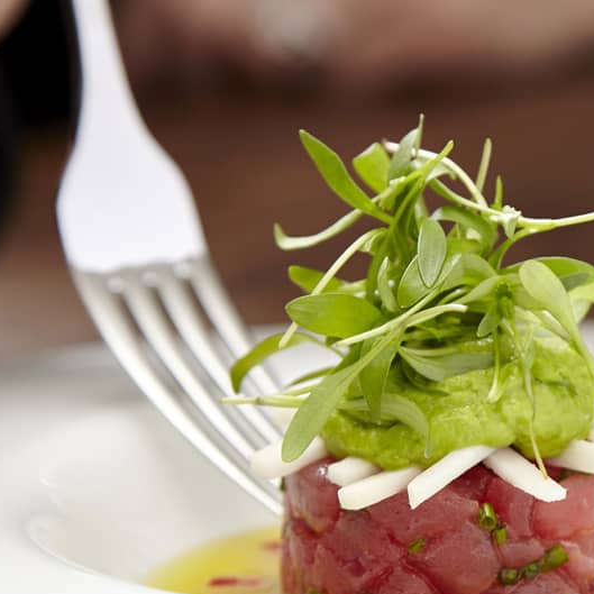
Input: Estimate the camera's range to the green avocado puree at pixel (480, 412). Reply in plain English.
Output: 40.9 centimetres.
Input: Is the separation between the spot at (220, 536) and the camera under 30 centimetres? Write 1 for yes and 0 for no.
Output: 0
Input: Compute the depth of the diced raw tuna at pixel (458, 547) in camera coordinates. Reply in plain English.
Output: Depth: 41.8 centimetres.
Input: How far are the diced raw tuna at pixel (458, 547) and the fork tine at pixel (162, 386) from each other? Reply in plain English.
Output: Roughly 8.2 centimetres.
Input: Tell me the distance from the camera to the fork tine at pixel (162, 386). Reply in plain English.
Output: About 47.2 centimetres from the camera.
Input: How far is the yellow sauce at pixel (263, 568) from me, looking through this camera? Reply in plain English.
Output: 47.3 centimetres from the camera.
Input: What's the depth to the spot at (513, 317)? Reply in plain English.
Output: Roughly 41.2 centimetres from the viewpoint.
